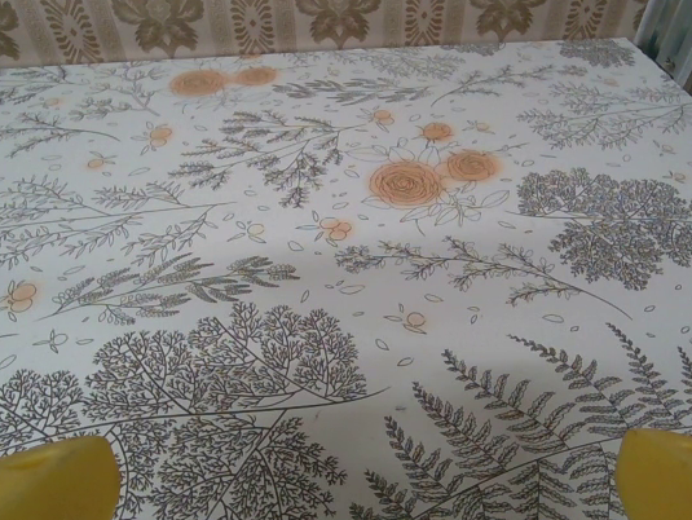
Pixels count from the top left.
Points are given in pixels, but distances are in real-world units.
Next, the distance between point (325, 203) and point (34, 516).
About 20.9 cm.
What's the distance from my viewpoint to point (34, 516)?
About 7.3 cm.
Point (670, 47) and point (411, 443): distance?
About 43.6 cm.
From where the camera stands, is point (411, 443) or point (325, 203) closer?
Point (411, 443).
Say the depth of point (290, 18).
About 41.5 cm.
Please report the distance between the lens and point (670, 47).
About 42.5 cm.
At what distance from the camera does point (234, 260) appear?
About 24.1 cm.
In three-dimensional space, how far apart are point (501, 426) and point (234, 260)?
About 13.8 cm.
